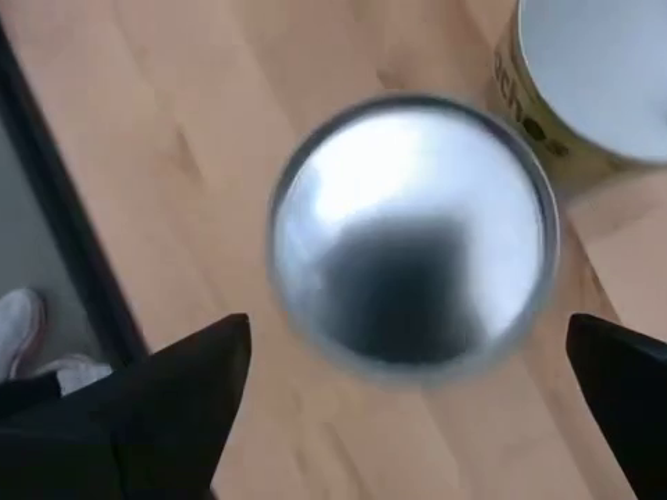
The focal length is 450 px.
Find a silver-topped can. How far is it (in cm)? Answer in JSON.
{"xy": [412, 229], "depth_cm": 9.9}
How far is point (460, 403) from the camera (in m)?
0.190
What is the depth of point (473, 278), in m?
0.097
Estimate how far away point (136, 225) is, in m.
0.204
